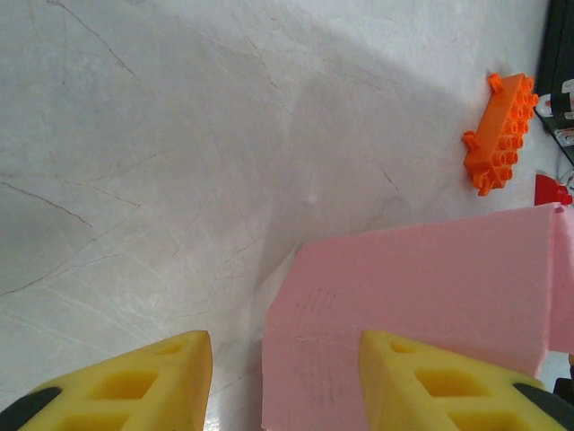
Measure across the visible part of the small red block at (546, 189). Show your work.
Actual size ~ 3.4 cm
Endpoints: (534, 189), (568, 189)
Apparent size = 568 - 534 = 34 px
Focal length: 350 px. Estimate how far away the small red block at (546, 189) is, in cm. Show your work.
Distance from the camera = focal length * actual size / apparent size = 350 * 3.4 / 34 = 35.0 cm
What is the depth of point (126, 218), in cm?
12.4
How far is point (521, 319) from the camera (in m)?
0.082
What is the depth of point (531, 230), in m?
0.094
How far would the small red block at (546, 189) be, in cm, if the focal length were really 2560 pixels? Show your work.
Distance from the camera = focal length * actual size / apparent size = 2560 * 3.4 / 34 = 256.0 cm
